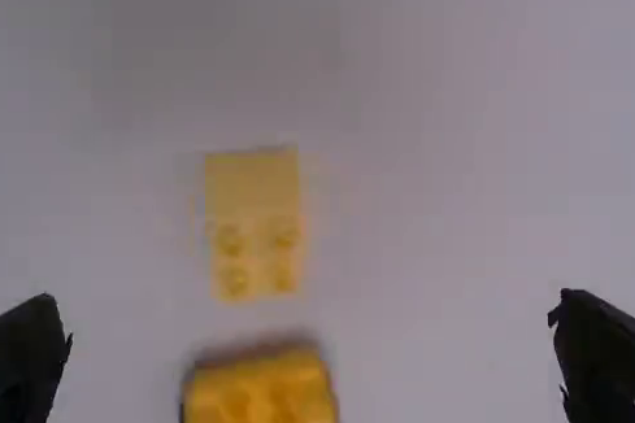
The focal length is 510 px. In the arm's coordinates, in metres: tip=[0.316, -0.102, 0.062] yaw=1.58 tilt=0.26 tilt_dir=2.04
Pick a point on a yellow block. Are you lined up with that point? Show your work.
Yellow block: at (253, 225)
Where the gripper would land: (252, 153)
Gap right in the image ≈ -0.002 m
Gap up in the image ≈ -0.019 m
Image right, in the arm's axes = (cos(yaw), sin(yaw)) = (cos(1.58), sin(1.58)) = (-0.009, 1.000)
Image up, in the arm's axes = (-sin(yaw), cos(yaw)) = (-1.000, -0.009)
Move = gap right × image right + gap up × image up = -0.002 × (-0.009, 1.000) + (-0.019) × (-1.000, -0.009) = (0.019, -0.002) m
Goal = tip + move = (0.316, -0.102) + (0.019, -0.002) = (0.335, -0.104) m
Length of the move = √(0.019² + (-0.002)²) = 0.019 m
Lined up (within 0.02 m)? 0.019 < 0.02, so yes
